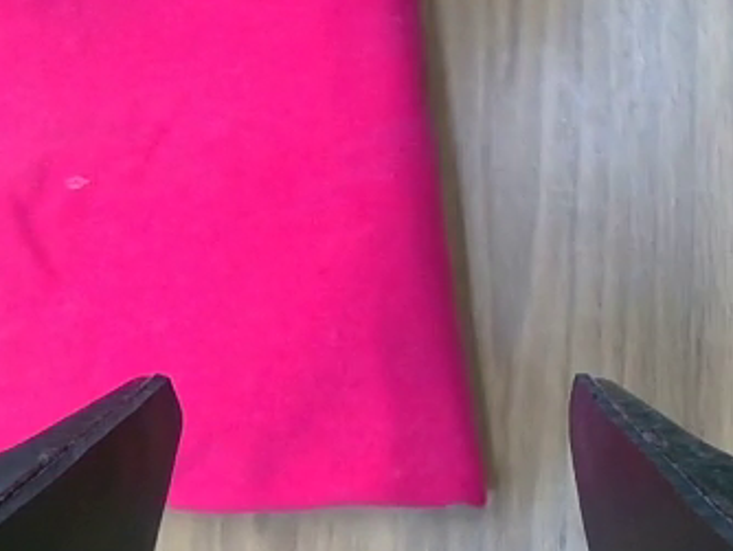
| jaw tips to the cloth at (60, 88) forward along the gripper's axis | 14 centimetres |
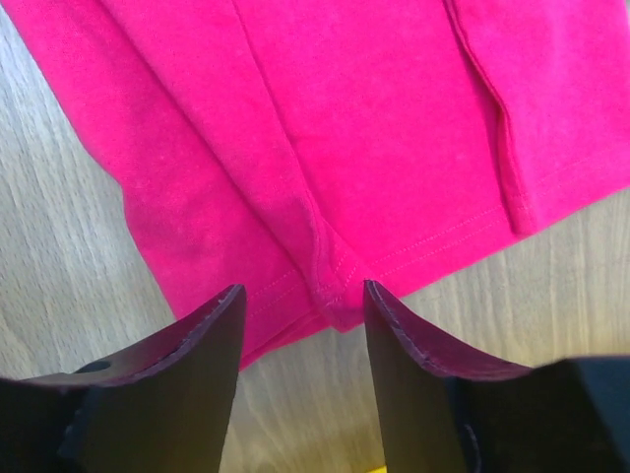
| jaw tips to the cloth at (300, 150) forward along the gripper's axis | 6 centimetres |
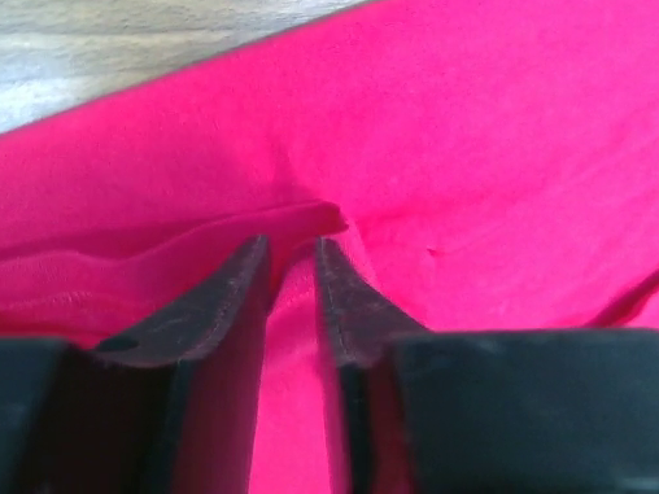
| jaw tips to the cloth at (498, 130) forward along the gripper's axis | 5 centimetres |
